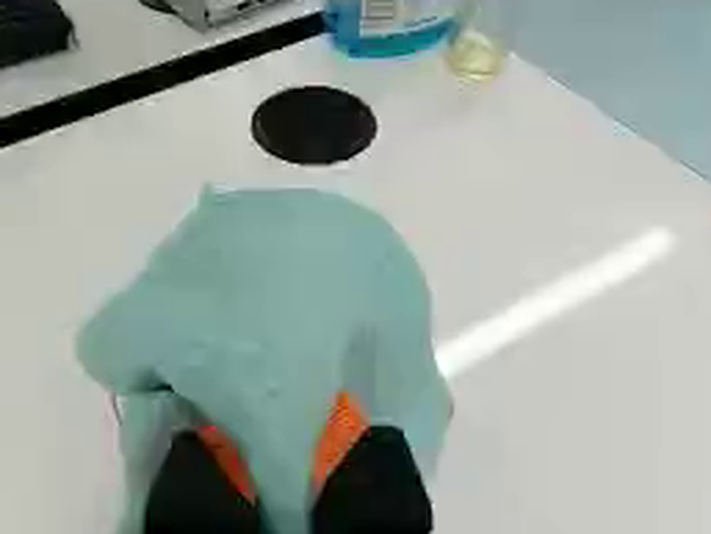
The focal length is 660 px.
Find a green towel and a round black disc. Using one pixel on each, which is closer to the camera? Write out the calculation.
Green towel: pixel (280, 300), depth ≈ 14.4 cm
Round black disc: pixel (311, 125), depth ≈ 47.9 cm
Compare the depths: 14.4 < 47.9
Closer to the camera: green towel
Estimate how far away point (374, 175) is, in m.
0.450
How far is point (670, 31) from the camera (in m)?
1.985
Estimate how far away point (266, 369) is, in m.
0.134
